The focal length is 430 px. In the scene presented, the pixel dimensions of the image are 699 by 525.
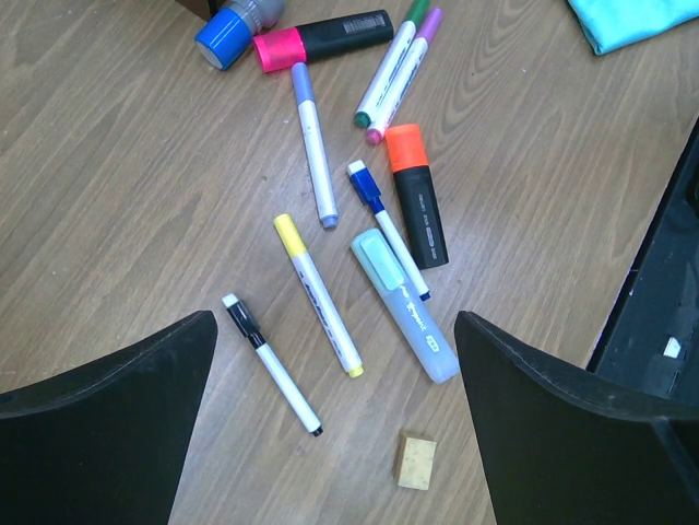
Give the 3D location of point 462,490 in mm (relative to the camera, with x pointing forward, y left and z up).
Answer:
(302, -78, -158)

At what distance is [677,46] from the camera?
1.239 ft

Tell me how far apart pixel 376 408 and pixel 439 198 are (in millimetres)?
162

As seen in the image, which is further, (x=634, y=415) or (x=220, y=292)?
(x=220, y=292)

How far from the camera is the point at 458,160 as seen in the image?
13.09 inches

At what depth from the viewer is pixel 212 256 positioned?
0.296 meters

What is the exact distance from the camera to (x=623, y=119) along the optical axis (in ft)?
1.181

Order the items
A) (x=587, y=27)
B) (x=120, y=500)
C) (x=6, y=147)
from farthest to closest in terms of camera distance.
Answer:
1. (x=587, y=27)
2. (x=6, y=147)
3. (x=120, y=500)

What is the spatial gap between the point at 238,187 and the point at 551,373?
0.260 m

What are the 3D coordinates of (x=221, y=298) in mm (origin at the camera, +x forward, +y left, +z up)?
(294, 90, -21)

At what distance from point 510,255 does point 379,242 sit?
0.109m

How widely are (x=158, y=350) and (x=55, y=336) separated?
222 mm

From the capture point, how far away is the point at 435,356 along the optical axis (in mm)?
296

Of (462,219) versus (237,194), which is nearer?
(237,194)

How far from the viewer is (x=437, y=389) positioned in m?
0.308

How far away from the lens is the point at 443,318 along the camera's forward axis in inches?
12.41

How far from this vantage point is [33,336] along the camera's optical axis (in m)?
0.273

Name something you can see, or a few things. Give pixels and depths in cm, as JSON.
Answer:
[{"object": "tan eraser", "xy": [416, 461], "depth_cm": 28.7}, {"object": "orange highlighter", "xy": [417, 195], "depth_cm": 30.7}, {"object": "yellow pen", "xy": [317, 293], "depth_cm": 29.4}, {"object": "pink highlighter", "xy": [323, 42], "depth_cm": 31.1}, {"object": "pale highlighter", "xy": [405, 306], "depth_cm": 29.7}, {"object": "black-capped white marker", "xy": [271, 363], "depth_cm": 28.4}]
